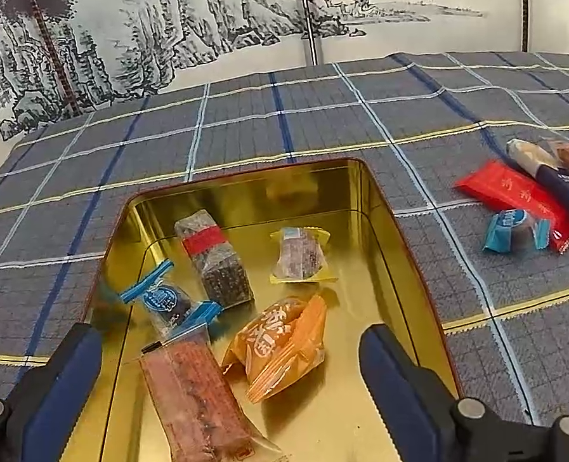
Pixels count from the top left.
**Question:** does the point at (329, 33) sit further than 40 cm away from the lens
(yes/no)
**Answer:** Yes.

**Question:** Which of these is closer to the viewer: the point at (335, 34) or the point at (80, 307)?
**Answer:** the point at (80, 307)

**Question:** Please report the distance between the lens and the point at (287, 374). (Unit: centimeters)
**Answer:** Somewhere near 18.2 cm.

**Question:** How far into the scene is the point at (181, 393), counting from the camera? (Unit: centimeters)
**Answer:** About 18.3 cm.

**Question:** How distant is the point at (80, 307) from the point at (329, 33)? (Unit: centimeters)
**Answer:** Somewhere around 66.4 cm.

